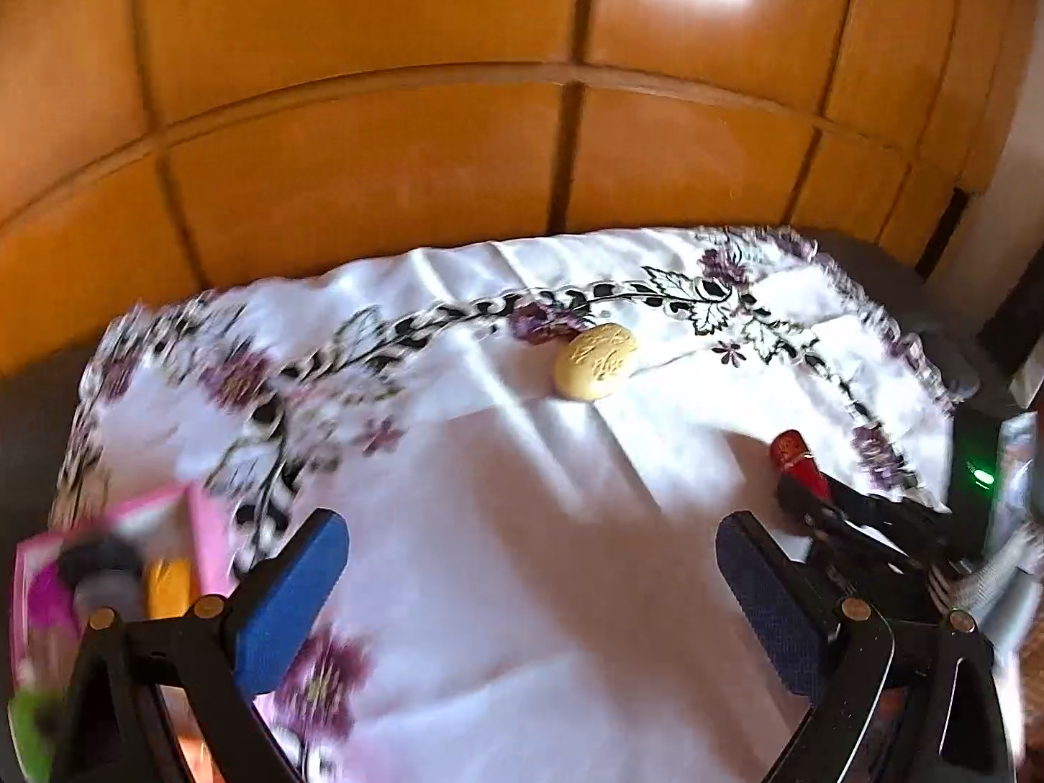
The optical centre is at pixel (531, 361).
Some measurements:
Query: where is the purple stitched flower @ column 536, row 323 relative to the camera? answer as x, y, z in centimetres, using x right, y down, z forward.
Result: (0.4, -4.4, 32.1)
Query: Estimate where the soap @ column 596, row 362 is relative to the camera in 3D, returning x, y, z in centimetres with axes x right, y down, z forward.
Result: (4.1, -1.3, 27.0)
